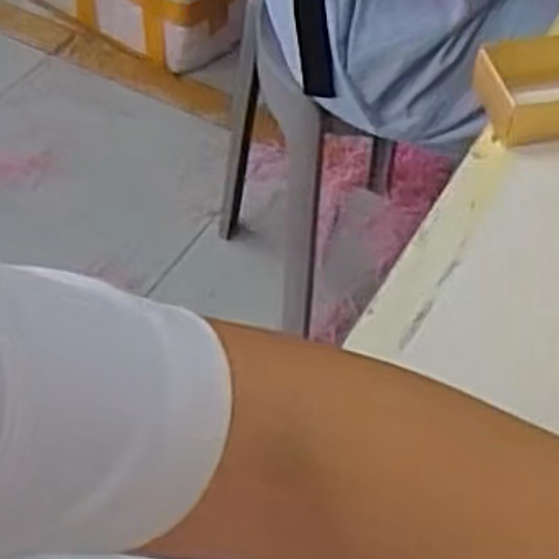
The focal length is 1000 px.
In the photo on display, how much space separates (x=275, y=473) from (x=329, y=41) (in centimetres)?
69.6

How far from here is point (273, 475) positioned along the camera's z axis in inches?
11.90

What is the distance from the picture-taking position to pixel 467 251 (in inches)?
20.30

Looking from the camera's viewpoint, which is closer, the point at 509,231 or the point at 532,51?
the point at 509,231

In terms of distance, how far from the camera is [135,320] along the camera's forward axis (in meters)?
0.288

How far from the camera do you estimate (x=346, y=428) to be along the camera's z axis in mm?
304

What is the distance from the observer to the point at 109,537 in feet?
0.934

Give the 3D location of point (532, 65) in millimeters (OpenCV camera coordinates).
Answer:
(155, -131, 604)

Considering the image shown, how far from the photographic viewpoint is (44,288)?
28.6 centimetres

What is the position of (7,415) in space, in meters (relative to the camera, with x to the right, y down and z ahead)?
(-0.070, 0.034, 0.261)

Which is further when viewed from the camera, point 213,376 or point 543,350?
point 543,350

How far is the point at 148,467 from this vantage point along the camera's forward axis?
278 mm

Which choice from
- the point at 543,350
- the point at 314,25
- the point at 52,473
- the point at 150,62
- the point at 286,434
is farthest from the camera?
the point at 150,62

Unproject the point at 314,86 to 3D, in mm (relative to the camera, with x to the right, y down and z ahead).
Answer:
(35, -192, 989)

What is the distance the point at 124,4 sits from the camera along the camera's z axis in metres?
1.661

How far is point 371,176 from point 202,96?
1.298 ft

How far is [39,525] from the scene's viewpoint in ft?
0.904

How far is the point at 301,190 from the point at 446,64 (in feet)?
1.192

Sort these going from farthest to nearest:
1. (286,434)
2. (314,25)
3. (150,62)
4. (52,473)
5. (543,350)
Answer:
1. (150,62)
2. (314,25)
3. (543,350)
4. (286,434)
5. (52,473)

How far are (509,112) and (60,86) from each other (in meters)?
1.310

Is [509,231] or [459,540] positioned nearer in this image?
[459,540]

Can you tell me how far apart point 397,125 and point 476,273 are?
494mm

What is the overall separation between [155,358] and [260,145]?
1.315 metres
